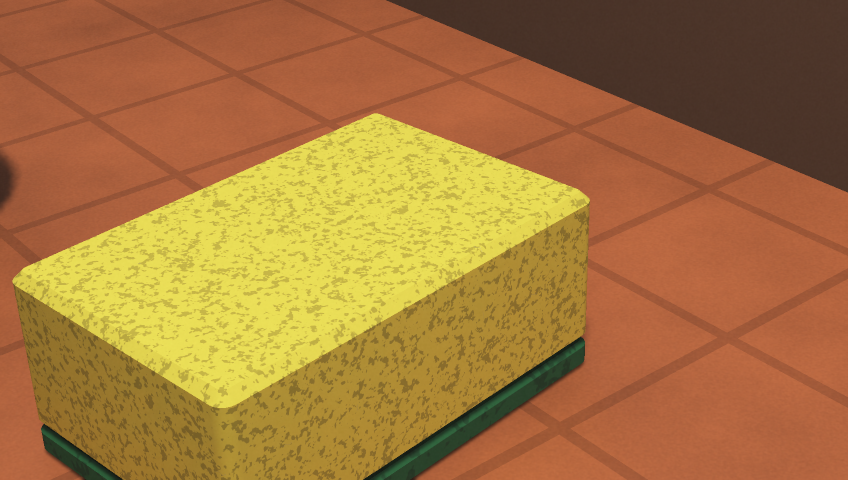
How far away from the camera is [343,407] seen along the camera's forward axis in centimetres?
24.8

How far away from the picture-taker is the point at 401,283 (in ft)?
0.836

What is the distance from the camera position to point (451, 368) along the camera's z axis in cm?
26.8

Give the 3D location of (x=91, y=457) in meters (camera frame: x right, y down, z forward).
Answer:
(-0.062, 0.041, 0.270)

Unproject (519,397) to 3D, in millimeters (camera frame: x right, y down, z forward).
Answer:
(19, 31, 288)

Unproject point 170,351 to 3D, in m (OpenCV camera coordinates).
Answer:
(-0.042, 0.018, 0.238)

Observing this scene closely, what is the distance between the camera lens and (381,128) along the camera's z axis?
31.2cm

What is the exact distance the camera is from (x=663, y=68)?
26.51 inches

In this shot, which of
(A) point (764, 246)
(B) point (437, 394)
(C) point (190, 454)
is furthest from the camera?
(A) point (764, 246)

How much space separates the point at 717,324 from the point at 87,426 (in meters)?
0.136

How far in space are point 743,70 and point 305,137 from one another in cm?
29.2

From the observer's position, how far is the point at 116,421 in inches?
9.98

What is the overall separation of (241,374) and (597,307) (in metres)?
0.113

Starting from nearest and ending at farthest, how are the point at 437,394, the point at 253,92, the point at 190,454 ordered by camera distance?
1. the point at 190,454
2. the point at 437,394
3. the point at 253,92

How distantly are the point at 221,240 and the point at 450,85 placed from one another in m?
0.176

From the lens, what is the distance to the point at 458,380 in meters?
0.270

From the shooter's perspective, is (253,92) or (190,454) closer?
(190,454)

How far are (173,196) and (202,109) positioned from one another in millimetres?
55

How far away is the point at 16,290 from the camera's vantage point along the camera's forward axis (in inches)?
10.32

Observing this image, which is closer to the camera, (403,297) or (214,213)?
(403,297)

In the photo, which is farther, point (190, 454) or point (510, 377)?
point (510, 377)

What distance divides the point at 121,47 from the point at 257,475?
0.858 feet

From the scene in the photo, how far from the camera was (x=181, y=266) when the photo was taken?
0.262 m
